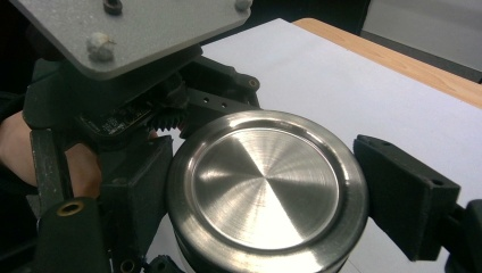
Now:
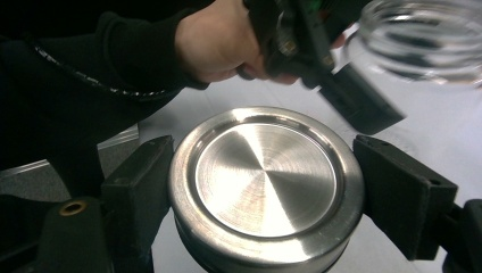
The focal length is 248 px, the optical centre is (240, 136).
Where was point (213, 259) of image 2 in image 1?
on the gripper
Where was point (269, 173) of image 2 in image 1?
moved
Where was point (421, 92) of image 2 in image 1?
[352, 96]
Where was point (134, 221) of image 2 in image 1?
on the gripper
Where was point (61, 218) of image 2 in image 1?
on the gripper
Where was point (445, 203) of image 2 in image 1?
on the gripper
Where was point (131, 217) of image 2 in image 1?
on the gripper
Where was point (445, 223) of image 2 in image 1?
on the gripper
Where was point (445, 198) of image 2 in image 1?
on the gripper
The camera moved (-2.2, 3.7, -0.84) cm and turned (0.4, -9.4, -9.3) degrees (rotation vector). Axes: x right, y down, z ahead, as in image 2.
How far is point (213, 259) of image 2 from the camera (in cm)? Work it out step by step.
In image 1: it moves with the camera, so can't triangulate
Estimated depth ≈ 7.1 cm
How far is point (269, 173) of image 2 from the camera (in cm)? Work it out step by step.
In image 1: it moved, so can't triangulate
Estimated depth ≈ 8.5 cm
